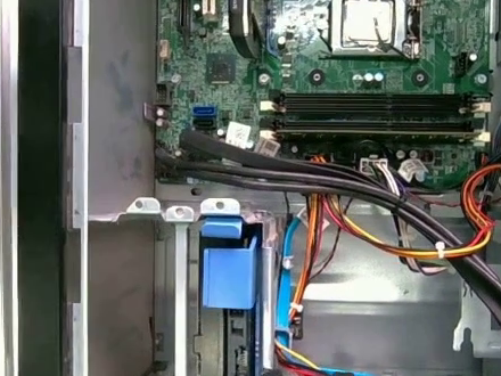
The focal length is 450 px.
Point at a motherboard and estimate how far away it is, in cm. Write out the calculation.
Position in the image: (335, 47)
Endpoints: (158, 56), (488, 61)
Size in the image = sqrt((488 - 158)^2 + (61 - 56)^2) = 330 px
Real size ≈ 24.1 cm
Depth = focal length * real size / size in the image = 450 * 24.1 / 330 = 32.9 cm
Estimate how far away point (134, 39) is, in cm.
30.0
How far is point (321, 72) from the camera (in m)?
0.33
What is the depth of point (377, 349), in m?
0.35
